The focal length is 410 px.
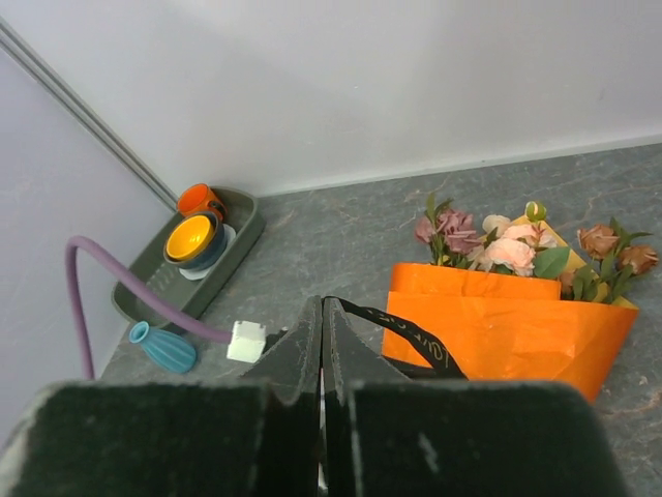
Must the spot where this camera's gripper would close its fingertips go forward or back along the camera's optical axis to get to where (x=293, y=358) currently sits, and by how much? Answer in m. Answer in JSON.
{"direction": "back", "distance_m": 0.061}

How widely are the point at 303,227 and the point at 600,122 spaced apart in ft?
1.823

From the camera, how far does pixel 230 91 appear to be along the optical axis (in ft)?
2.536

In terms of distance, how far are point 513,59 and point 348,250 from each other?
1.332 ft

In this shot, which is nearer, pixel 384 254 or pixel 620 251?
pixel 620 251

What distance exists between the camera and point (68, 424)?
3.2 cm

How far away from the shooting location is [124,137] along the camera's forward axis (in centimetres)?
94.8

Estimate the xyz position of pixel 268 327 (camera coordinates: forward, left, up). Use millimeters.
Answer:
(724, 108, -140)

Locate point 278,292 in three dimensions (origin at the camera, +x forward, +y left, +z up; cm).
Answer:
(76.4, 9.5, -8.1)

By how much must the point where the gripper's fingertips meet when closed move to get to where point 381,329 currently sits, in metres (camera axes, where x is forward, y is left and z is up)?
(0.480, -0.083, -0.104)

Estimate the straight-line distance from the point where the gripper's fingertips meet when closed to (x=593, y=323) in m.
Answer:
0.390

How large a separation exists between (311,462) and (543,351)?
43.4cm

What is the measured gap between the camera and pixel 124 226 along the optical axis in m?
0.980

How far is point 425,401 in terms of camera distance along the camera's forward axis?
3.3cm

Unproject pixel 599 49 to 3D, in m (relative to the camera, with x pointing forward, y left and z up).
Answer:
(0.566, -0.383, 0.283)

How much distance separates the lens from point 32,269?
794 mm

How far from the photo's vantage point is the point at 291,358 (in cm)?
8.8

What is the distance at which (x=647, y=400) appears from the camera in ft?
1.443

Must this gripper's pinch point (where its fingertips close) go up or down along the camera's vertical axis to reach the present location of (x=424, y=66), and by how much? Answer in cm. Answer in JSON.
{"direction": "up", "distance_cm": 31.4}

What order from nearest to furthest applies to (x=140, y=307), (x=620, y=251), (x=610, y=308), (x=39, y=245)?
(x=610, y=308)
(x=620, y=251)
(x=39, y=245)
(x=140, y=307)

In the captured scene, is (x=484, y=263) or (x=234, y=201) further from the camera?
(x=234, y=201)

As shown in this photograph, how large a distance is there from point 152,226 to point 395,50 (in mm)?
749

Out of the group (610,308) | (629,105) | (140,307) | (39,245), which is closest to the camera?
(610,308)

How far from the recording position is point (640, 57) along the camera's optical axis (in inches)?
22.13

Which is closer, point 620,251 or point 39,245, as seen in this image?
point 620,251

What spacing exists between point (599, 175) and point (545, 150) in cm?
10.2

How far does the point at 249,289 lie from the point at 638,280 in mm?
626
